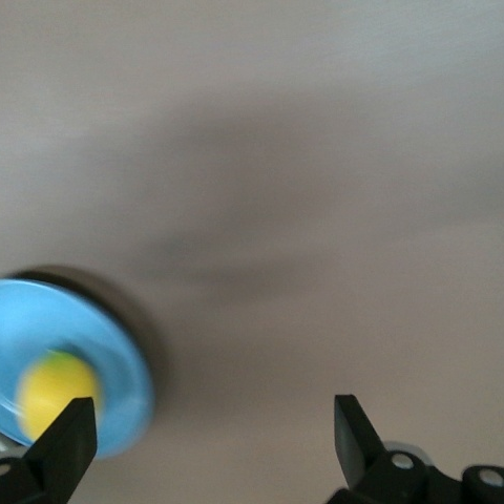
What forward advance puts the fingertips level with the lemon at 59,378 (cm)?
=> 17.6 cm
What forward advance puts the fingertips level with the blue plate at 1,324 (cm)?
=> 21.2 cm
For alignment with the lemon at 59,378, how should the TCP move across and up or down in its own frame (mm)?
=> left 144 mm, down 67 mm
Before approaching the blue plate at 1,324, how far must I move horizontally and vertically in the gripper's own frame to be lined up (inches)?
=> left 8.4 in, down 1.2 in
